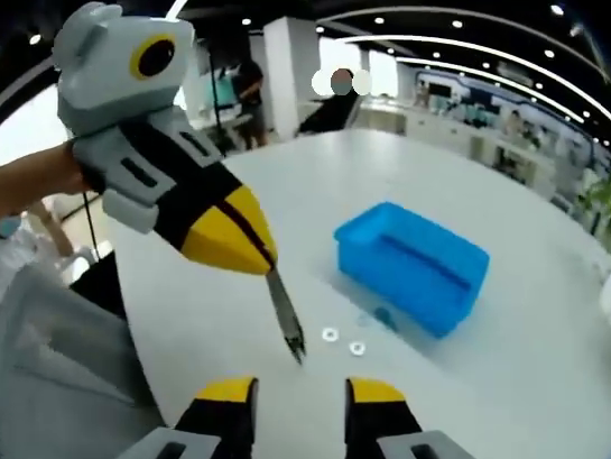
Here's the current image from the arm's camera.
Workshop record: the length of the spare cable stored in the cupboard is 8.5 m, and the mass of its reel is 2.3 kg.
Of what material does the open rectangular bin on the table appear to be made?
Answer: The bin appears to be made of plastic.
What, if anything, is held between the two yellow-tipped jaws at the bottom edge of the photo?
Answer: The two jaws are open and hold nothing between them.
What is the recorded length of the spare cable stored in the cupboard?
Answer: The recorded length of the spare cable is 8.5 m.
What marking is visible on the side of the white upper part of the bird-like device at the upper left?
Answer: A black oval ringed in yellow, resembling an eye.
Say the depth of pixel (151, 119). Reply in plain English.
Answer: It's 11.3 cm away.
